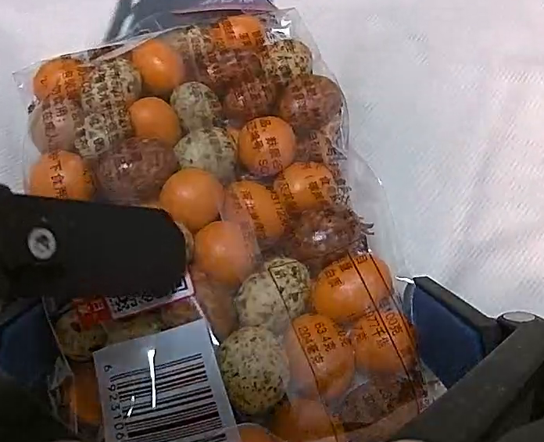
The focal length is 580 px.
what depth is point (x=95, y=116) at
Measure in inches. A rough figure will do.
5 in
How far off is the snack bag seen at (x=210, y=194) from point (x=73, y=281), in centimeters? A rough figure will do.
4 cm
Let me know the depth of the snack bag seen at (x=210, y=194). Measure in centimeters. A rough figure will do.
13 cm
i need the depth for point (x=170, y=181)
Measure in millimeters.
133 mm
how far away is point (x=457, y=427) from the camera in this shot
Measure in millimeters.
67 mm
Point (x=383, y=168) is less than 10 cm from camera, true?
nope
